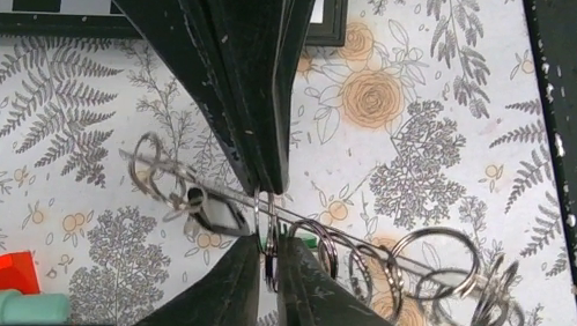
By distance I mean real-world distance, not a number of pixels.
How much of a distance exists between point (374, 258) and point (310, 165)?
73 mm

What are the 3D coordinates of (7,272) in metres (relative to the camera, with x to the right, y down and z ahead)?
(-0.185, 0.072, 0.316)

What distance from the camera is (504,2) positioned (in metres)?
0.339

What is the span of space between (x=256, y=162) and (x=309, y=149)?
202 millimetres

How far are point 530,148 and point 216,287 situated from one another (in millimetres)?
285

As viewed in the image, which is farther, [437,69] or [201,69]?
[437,69]

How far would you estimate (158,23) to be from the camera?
10.0 centimetres

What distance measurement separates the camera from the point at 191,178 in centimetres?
33.7

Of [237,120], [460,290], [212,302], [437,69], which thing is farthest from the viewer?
[437,69]

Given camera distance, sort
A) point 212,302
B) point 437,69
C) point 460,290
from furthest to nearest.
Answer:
point 437,69
point 460,290
point 212,302

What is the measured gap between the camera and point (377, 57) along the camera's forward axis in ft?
1.117

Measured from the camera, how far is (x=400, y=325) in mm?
316

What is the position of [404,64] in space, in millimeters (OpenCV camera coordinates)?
(77, -66, 339)

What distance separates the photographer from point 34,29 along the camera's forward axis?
33.9 cm

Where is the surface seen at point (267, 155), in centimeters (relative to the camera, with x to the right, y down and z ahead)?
(-0.6, -0.2, 13.2)

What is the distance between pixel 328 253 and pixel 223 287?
0.230m

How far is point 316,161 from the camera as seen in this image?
334 millimetres

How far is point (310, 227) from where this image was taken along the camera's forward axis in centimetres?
32.6

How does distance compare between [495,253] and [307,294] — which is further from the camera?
[495,253]

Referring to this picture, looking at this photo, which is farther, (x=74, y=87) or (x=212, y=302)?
(x=74, y=87)

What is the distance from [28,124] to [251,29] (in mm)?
306

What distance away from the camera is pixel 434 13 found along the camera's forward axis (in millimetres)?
342

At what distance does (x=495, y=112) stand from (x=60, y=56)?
0.304 m
